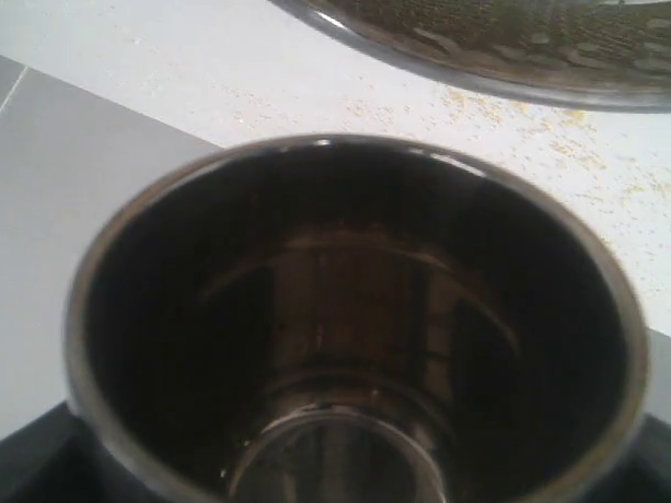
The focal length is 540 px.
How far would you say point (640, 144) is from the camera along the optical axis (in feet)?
0.83

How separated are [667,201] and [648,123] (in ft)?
0.23

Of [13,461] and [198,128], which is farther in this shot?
[198,128]

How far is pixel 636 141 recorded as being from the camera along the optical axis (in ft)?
0.83

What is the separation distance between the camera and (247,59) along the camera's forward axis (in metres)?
0.33

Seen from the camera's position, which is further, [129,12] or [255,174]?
[129,12]

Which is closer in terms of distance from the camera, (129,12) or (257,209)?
(257,209)

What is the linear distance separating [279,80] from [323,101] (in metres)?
0.03

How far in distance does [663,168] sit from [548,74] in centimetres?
14.1

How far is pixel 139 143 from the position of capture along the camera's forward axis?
0.76 metres

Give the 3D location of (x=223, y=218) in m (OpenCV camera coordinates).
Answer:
(-0.022, -0.006, 0.104)

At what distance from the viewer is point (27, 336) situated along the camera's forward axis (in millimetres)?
718

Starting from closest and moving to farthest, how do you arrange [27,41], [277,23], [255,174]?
[255,174]
[277,23]
[27,41]

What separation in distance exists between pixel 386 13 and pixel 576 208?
219 mm

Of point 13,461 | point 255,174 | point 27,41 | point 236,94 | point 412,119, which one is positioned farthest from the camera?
point 27,41

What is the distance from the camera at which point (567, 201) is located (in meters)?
0.33

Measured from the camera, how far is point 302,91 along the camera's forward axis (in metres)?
0.34

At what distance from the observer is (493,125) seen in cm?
28.7

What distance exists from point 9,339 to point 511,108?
0.71 metres

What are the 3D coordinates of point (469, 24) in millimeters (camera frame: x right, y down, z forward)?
(43, -73, 172)

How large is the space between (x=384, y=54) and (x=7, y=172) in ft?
2.50

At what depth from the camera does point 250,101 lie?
38.4cm

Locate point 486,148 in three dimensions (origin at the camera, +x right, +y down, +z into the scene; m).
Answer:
(0.088, -0.060, 0.313)
